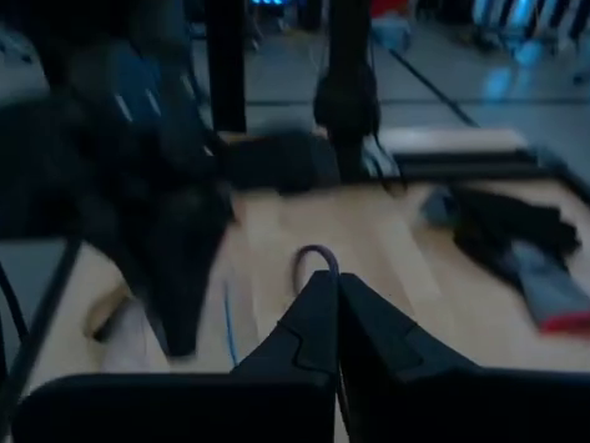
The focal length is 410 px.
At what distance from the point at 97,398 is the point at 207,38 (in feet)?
3.103

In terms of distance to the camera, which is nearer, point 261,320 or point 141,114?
point 141,114

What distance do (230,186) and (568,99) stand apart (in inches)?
144.47

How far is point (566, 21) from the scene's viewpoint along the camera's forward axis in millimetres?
3724

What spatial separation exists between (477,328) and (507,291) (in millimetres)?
77

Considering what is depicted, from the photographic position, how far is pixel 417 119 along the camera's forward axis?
2.670 metres

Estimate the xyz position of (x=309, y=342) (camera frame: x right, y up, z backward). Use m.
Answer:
(0.002, -0.020, -0.067)

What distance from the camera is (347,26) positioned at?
474mm

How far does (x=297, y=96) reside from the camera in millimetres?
2848

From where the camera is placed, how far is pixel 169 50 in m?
0.206

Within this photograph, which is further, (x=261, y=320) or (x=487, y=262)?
(x=487, y=262)

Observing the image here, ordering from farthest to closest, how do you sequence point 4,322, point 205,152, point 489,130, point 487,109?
point 487,109 > point 489,130 > point 4,322 > point 205,152

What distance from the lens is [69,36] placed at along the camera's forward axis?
0.566ft

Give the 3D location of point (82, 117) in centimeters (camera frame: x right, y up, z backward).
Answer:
(-7.4, 3.6, -14.0)

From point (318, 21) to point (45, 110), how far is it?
405.9cm

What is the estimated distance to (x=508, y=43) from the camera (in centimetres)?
397.9

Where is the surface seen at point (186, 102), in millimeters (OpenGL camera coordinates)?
(-55, 60, -206)

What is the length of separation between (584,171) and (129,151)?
2661 millimetres

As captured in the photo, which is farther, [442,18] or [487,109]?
[442,18]

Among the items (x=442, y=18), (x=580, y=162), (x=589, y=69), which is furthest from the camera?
(x=442, y=18)

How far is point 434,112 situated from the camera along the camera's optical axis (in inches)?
108.44

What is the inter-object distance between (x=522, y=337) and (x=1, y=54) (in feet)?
12.918

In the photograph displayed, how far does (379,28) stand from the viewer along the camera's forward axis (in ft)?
13.338
